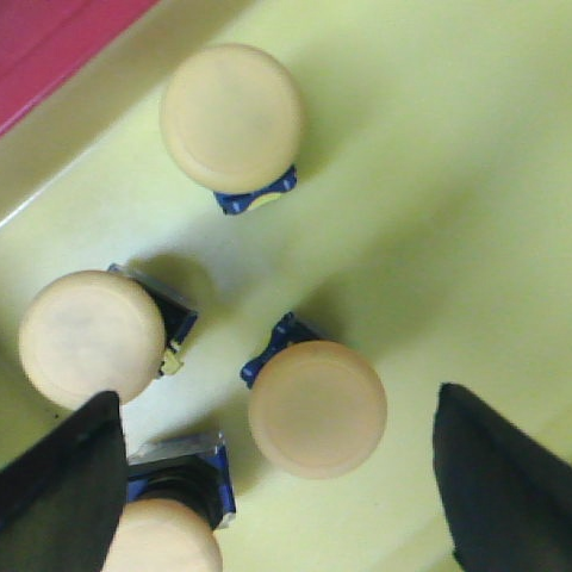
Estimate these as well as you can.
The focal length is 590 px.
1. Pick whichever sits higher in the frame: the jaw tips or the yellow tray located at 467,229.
the yellow tray located at 467,229
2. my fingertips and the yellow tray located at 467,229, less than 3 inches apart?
no
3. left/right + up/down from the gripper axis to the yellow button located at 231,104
0.6 inches to the left, 2.3 inches up
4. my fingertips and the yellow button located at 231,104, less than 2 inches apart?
no
